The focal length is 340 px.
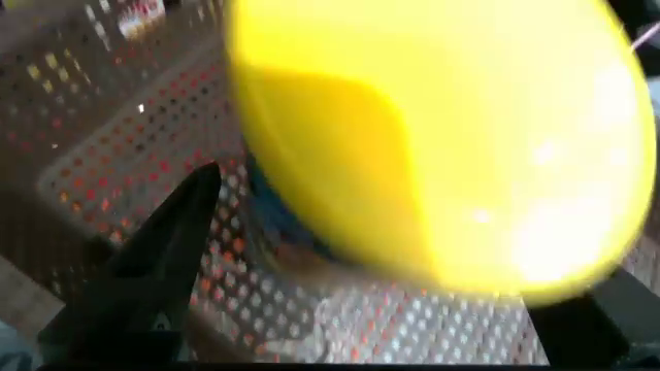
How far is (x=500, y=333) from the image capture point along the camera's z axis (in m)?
0.281

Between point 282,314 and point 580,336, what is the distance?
0.659 ft

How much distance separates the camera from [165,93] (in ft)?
0.925

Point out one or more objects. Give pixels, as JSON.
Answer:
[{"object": "yellow lid", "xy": [443, 144]}]

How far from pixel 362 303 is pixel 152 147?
7.95 inches

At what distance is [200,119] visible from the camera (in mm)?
284

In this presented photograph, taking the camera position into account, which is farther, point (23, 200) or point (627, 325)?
point (23, 200)

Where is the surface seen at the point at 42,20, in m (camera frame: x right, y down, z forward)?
(-0.167, -0.098, 0.202)

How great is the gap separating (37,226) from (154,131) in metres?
0.103

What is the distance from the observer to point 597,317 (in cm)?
7.1

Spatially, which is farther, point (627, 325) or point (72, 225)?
point (72, 225)

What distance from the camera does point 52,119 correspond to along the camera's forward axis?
22.8 cm

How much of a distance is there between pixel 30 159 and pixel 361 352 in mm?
260

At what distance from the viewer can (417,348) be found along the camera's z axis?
26.2cm

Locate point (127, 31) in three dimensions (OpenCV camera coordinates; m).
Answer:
(-0.141, -0.109, 0.241)

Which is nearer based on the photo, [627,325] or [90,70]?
[627,325]

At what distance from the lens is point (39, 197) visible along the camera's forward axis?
8.70 inches

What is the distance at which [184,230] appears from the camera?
9.1cm
